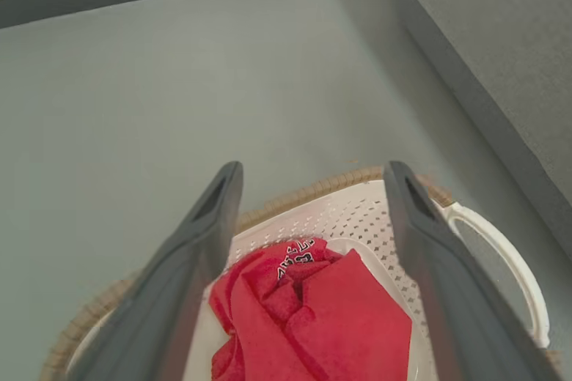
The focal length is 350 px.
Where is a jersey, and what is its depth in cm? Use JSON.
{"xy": [312, 328], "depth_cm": 27.3}
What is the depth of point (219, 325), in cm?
33.0
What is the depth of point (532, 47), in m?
0.321
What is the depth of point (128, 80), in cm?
42.3
